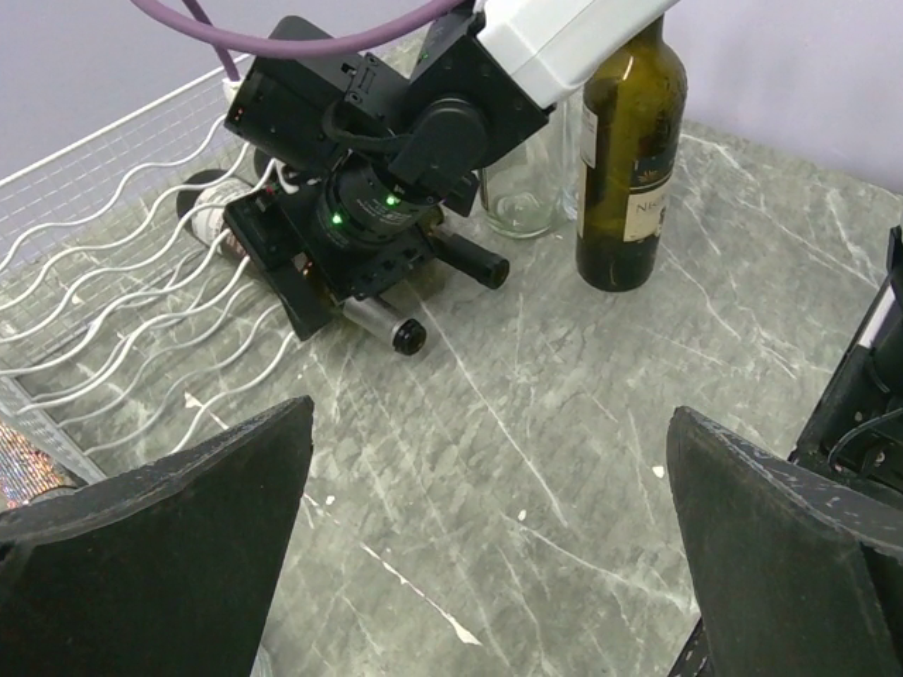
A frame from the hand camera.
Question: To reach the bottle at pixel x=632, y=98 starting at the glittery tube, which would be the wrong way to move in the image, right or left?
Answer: left

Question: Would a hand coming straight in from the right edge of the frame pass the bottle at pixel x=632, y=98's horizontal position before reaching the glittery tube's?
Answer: yes

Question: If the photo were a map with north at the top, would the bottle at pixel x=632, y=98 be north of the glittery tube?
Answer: yes

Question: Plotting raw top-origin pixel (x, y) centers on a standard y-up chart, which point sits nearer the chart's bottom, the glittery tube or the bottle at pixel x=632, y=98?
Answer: the bottle

